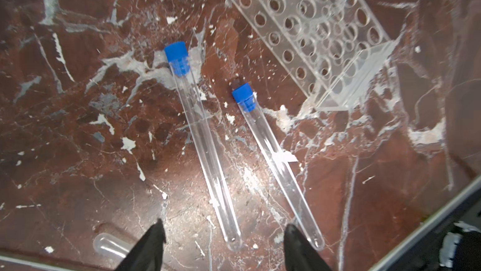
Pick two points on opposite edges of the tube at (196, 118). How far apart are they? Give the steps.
Real span ~ 16.7 cm
Opposite edges: (174, 43), (236, 248)
Apparent span = sqrt((236 - 174)**2 + (248 - 43)**2) = 214 px
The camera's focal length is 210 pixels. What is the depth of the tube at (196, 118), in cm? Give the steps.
Depth = focal length * real span / apparent span = 210 * 16.7 / 214 = 16.4 cm
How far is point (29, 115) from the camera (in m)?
0.140
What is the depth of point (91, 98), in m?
0.150
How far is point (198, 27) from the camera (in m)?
0.170
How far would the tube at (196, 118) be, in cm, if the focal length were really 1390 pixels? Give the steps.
Depth = focal length * real span / apparent span = 1390 * 16.7 / 214 = 108.5 cm
